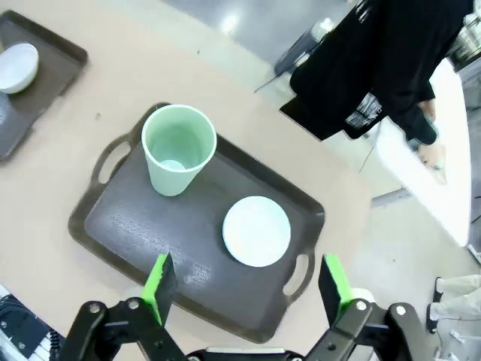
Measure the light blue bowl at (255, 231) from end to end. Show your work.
Real size ≈ 11.2 cm
Edge pixels: (256, 195), (256, 266)
Size in pixels = 266 - 195 = 71 px
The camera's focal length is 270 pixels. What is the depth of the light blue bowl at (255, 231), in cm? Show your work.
Depth = focal length * real size / size in pixels = 270 * 11.2 / 71 = 42.6 cm
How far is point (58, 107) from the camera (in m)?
0.418
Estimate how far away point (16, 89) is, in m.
0.358
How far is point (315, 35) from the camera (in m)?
1.362
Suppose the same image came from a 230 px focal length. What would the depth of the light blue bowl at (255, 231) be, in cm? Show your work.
Depth = focal length * real size / size in pixels = 230 * 11.2 / 71 = 36.3 cm
